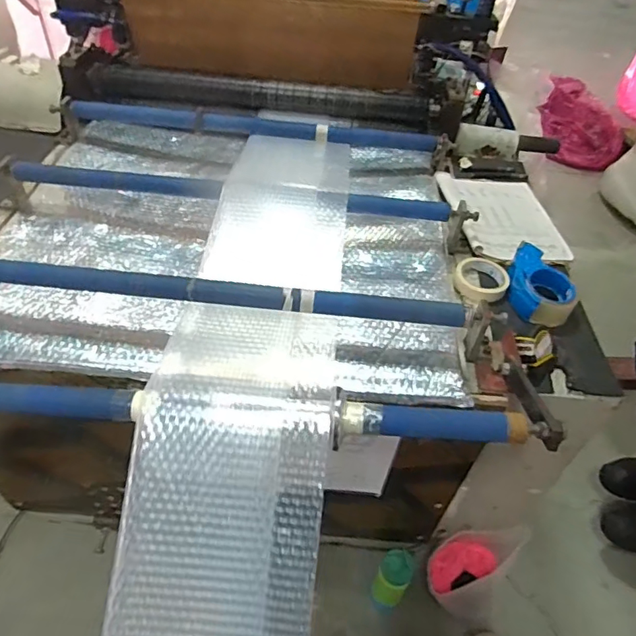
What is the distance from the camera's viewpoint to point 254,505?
1.960ft

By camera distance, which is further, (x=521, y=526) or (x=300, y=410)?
(x=521, y=526)

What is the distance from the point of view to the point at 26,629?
122.4 centimetres

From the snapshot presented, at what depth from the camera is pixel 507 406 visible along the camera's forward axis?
0.762m

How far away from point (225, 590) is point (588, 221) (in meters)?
1.947

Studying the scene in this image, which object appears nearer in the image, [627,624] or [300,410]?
[300,410]

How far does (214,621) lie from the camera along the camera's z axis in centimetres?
59.0

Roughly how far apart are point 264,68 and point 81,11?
1.488ft

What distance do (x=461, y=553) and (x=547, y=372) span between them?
0.631 meters

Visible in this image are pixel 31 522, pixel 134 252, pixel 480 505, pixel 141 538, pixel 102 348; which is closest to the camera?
pixel 141 538

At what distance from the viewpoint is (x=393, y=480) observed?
1029 millimetres

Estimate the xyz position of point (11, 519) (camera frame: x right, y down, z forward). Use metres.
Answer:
(-0.778, 0.509, 1.336)

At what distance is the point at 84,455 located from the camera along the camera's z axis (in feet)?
3.483

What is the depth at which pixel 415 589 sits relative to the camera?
1.185m

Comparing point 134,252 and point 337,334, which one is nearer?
point 337,334

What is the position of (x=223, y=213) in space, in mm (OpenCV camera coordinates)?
(-165, -184, 876)

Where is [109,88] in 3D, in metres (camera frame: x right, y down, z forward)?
(-0.511, -0.562, 1.213)

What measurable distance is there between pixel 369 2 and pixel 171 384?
104.4cm

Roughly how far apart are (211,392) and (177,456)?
0.268ft

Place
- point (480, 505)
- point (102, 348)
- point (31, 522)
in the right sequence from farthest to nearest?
point (31, 522), point (480, 505), point (102, 348)

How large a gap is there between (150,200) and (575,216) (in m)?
1.744

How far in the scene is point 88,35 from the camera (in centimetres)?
126.1

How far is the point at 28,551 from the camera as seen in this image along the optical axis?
51.23 inches
